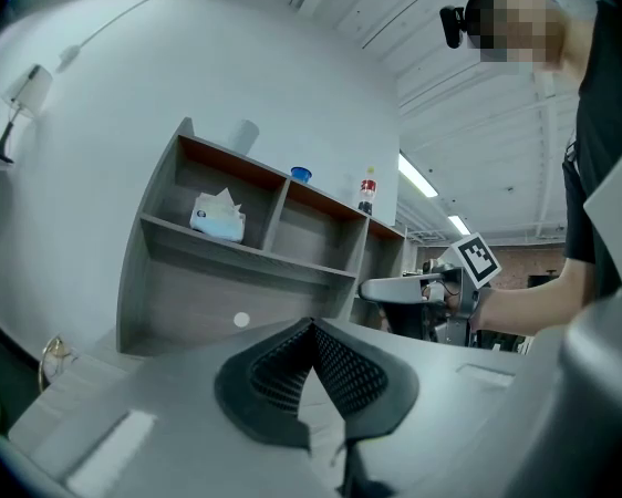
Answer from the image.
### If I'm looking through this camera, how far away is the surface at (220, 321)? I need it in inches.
Maybe 18.1 inches.

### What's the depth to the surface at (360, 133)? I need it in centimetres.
74.6 centimetres from the camera.

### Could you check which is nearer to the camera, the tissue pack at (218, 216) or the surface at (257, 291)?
Looks like the tissue pack at (218, 216).

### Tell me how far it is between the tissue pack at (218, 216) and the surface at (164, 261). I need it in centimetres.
Looks like 21.6 centimetres.

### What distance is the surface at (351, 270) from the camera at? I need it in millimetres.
Looks like 571 millimetres.

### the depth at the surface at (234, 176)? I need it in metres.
Looks like 0.469 metres.

